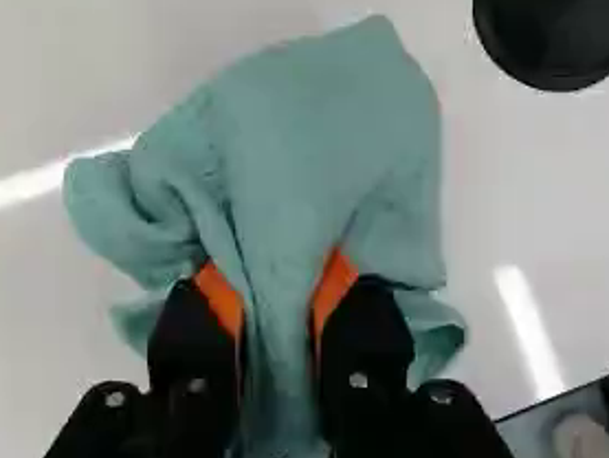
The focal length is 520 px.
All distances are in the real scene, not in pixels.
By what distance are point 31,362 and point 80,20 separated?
0.177 meters

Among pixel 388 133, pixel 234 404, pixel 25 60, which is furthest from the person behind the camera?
pixel 25 60

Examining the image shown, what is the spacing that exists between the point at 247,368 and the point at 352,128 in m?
0.071

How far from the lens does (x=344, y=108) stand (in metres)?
0.151

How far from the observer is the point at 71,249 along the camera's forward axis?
0.868 ft

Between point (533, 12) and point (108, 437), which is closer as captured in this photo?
point (108, 437)

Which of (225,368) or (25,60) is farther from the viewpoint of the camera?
(25,60)

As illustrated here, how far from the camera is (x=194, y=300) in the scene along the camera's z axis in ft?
0.409

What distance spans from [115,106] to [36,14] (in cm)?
6.7

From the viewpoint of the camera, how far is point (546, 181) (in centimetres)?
28.4

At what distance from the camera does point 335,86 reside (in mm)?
152

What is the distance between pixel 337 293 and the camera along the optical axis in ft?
0.432

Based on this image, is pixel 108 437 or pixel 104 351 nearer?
pixel 108 437

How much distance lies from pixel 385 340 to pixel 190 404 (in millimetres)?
45

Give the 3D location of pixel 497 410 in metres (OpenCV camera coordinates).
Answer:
(0.096, 0.090, 0.281)

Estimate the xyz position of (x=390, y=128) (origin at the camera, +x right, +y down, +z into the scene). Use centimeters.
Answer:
(2.5, -3.0, 15.5)

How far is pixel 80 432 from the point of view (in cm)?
11.8

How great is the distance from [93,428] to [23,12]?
0.239 meters

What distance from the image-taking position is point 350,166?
147 mm

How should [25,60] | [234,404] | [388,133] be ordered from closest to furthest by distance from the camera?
[234,404]
[388,133]
[25,60]

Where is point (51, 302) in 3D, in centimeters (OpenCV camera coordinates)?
(-12.8, 3.7, 26.4)

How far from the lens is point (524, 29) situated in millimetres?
282

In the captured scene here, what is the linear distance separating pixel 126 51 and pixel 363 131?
6.84 inches
